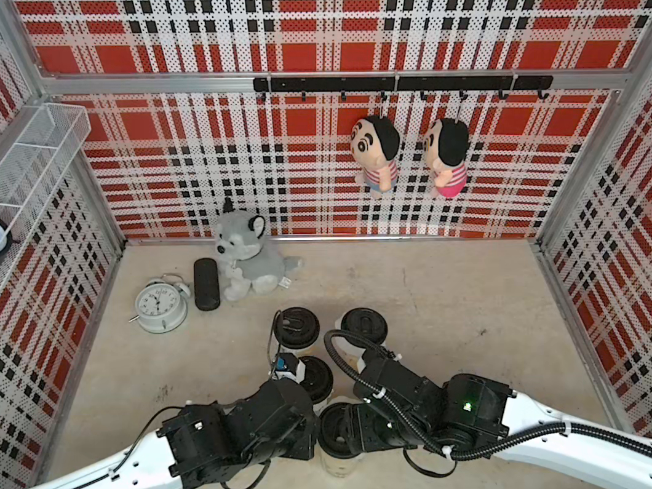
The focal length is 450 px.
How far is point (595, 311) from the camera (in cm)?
107.9
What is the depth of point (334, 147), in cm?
107.1
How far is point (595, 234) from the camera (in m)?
1.07
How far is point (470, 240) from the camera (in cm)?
127.7
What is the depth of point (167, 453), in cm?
48.1
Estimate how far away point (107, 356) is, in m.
1.02
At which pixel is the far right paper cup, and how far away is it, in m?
(336, 468), 0.856 m
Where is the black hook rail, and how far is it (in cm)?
(502, 85), 91.1 cm
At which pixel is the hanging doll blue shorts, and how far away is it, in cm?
(374, 138), 93.0 cm
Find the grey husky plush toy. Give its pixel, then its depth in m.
(250, 264), 1.046 m
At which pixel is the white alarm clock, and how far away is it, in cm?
(162, 307), 104.7 cm
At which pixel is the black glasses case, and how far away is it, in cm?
(206, 271), 115.1 cm
